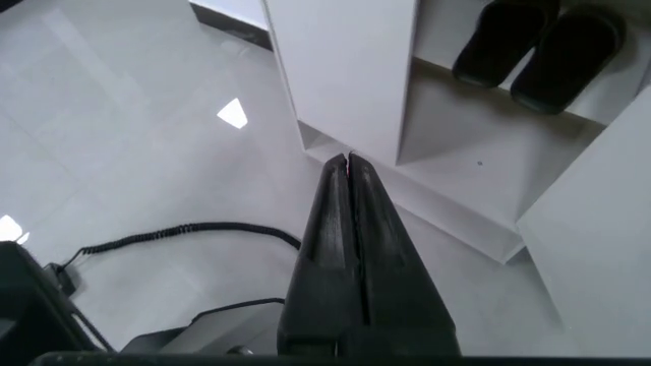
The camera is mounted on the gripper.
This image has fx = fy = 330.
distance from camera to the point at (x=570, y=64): 0.386 m
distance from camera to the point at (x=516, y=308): 0.598 m
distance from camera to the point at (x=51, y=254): 0.799 m
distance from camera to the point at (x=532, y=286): 0.614 m
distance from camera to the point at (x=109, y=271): 0.762 m
